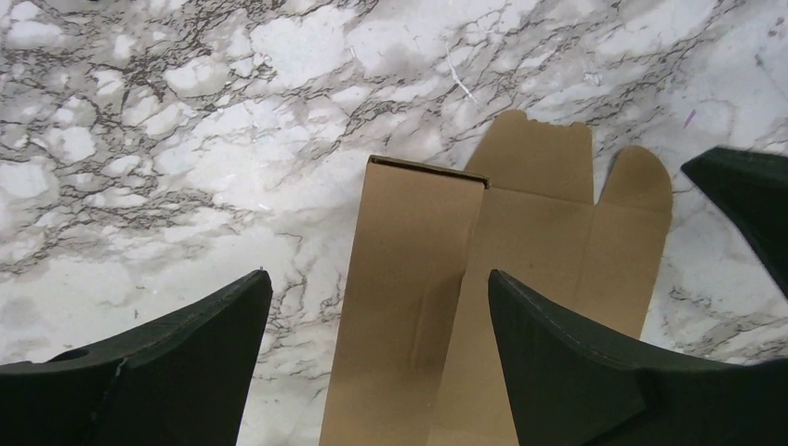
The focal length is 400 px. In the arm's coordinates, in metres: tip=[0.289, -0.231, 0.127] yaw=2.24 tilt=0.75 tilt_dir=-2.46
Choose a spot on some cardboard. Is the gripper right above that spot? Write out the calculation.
Cardboard: at (578, 248)
Going straight down, the gripper lands at: (380, 267)
Offset right in the image ≈ 0.123 m
Offset up in the image ≈ -0.008 m (as if seen from straight overhead; perspective puts the point's pixel above the landing spot)
Image right, in the arm's axes = (cos(yaw), sin(yaw)) = (cos(2.24), sin(2.24)) = (-0.620, 0.784)
Image up, in the arm's axes = (-sin(yaw), cos(yaw)) = (-0.784, -0.620)
Move = offset right * image right + offset up * image up = 0.123 * (-0.620, 0.784) + (-0.008) * (-0.784, -0.620) = (-0.070, 0.101) m
Target = tip + move = (0.289, -0.231) + (-0.070, 0.101) = (0.219, -0.130) m
Length of the move = sqrt((-0.070)^2 + 0.101^2) = 0.123 m
Lined up (within 0.02 m)? 0.123 >= 0.02, so no
